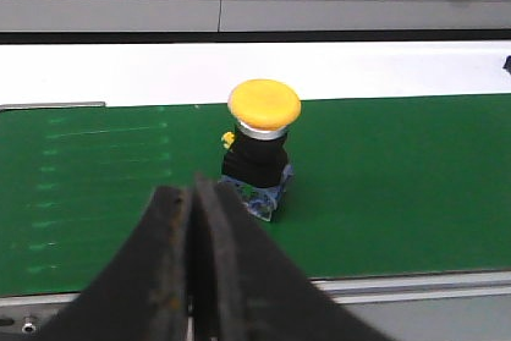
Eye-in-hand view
required jaw opening for the yellow button seen at (265, 104)	37 mm
camera range to the green conveyor belt	369 mm
the yellow button seen at (265, 104) camera depth	312 mm
measured distance the yellow button seen at (265, 104) to the green conveyor belt seen at (412, 186)	124 mm
